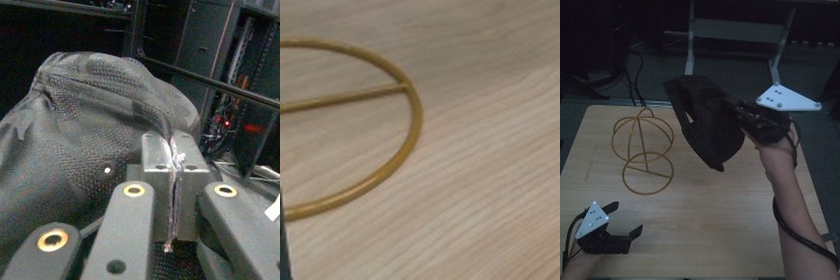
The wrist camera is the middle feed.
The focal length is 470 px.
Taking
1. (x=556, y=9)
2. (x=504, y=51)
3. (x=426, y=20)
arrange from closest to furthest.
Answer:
(x=504, y=51), (x=426, y=20), (x=556, y=9)

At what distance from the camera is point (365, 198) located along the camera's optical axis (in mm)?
219

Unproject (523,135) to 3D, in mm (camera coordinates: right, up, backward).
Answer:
(58, 2, -258)

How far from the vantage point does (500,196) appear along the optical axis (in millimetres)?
221

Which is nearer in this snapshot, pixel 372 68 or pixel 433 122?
pixel 433 122

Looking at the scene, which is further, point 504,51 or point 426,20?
point 426,20

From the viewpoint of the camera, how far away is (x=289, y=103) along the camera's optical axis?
0.271 meters

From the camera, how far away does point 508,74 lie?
1.014 feet

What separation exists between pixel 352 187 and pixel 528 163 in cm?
8.9

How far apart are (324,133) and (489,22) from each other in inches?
7.00

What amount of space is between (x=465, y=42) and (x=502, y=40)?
0.092 feet

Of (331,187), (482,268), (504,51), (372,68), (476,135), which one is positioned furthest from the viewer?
(504,51)

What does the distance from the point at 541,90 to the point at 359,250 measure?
0.163m

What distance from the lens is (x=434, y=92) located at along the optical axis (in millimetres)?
291

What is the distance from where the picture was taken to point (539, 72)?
314 millimetres

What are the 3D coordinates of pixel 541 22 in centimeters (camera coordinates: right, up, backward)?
(9.7, 9.3, -37.4)

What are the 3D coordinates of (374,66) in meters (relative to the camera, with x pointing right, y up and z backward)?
(-0.028, 0.047, -0.310)

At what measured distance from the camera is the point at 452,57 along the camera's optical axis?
0.325m

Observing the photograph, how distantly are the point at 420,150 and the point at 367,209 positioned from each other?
0.156 feet

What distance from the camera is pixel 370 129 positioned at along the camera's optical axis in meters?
0.259

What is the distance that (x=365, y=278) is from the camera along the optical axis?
184 millimetres

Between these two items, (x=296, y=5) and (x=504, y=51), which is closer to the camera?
(x=504, y=51)

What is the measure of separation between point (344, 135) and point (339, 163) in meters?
0.023
